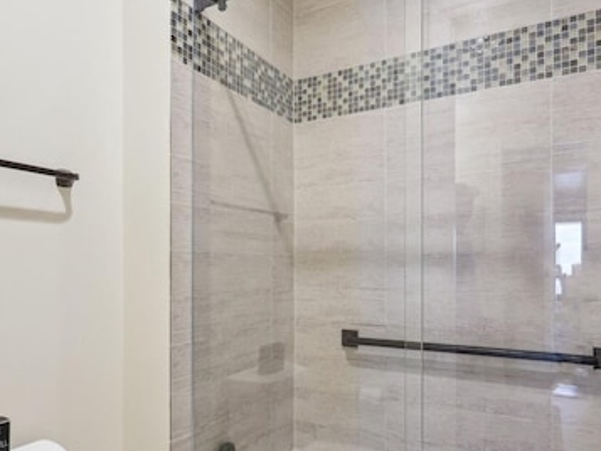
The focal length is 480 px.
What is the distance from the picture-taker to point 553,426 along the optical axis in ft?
5.19

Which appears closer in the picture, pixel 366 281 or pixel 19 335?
pixel 19 335

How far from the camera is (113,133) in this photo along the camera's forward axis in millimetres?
1483

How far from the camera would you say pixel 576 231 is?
1590 mm

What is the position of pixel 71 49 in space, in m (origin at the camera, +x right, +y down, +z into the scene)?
(-0.65, -0.49, 1.36)

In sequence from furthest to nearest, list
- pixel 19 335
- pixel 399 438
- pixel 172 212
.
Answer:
pixel 399 438
pixel 172 212
pixel 19 335

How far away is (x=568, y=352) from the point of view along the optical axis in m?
1.58

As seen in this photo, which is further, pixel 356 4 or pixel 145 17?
pixel 356 4

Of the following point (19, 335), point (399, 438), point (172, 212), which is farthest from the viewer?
point (399, 438)

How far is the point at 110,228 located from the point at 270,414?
0.94 m

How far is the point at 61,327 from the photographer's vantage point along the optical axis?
1.27 meters

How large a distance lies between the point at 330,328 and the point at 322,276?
0.21m

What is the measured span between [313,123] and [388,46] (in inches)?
15.6

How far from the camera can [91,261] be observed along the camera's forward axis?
1380 mm

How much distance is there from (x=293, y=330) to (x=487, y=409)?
76 centimetres

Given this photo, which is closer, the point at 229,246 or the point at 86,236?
the point at 86,236

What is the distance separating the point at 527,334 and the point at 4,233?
163 cm

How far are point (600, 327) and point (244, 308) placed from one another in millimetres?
1172

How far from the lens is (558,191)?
1.62 m

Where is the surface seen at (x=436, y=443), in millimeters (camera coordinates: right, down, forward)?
(503, 812, 1740)

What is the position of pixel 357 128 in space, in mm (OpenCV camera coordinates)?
(219, -370, 1907)

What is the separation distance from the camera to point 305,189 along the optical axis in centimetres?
197

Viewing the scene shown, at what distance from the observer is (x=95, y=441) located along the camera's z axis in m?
1.36
